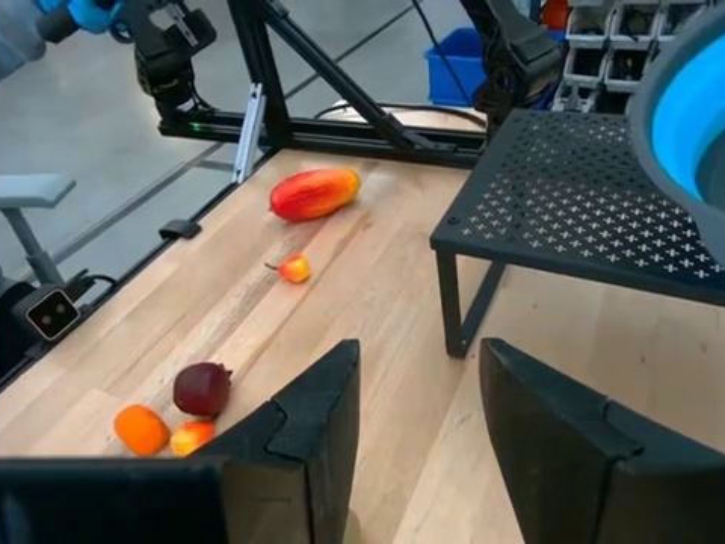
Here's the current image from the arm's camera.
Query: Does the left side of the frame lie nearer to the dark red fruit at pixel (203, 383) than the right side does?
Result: yes
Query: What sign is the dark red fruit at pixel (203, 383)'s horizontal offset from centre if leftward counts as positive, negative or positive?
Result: positive
